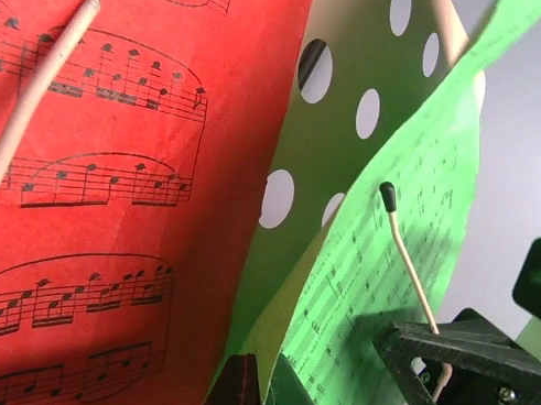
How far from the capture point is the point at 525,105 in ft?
2.178

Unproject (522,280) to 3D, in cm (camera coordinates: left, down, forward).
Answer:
(-14.0, 4.3, 24.1)

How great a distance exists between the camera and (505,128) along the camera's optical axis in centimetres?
67.2

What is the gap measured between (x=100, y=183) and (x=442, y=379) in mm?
203

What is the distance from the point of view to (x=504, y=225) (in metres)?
0.660

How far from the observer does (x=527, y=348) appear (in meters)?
0.232

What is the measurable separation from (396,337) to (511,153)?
0.575 metres

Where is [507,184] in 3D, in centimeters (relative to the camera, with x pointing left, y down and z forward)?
(-35.8, -2.7, 66.4)

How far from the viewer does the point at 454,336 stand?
210 millimetres

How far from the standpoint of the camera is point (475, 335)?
0.716ft

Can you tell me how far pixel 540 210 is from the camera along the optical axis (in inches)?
25.28

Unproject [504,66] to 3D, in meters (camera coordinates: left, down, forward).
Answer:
(-0.359, -0.209, 0.681)

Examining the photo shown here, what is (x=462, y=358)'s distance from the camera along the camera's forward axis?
7.76 inches

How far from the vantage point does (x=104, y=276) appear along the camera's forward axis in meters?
0.088

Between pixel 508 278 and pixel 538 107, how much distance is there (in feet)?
0.851
